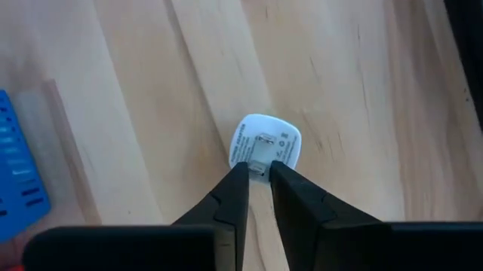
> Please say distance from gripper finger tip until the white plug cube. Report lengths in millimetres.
roughly 15 millimetres
